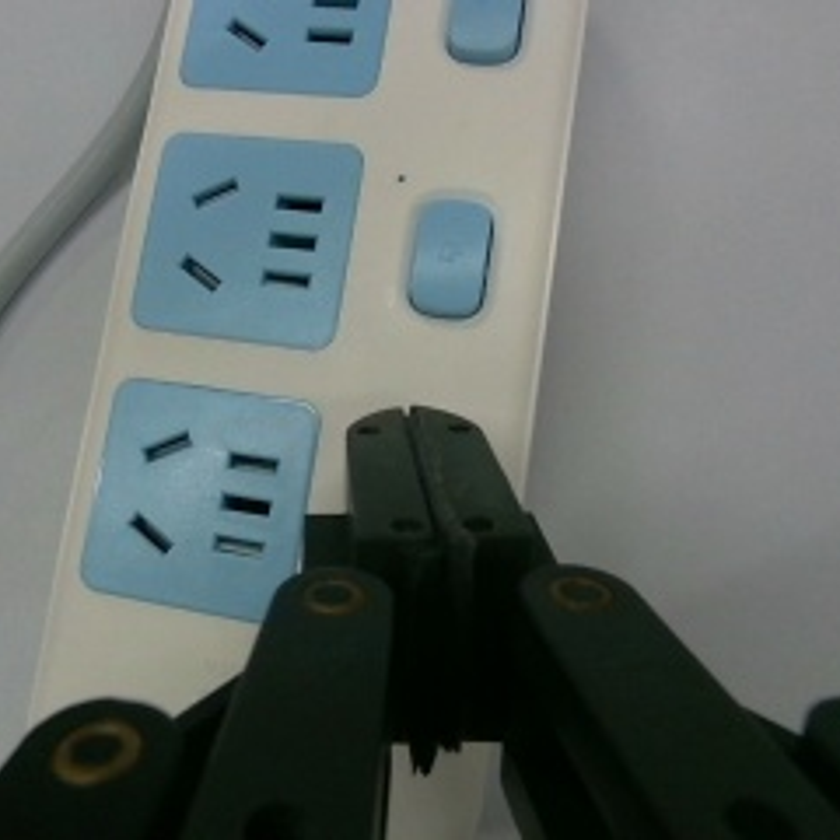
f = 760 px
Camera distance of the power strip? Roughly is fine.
approximately 5 inches
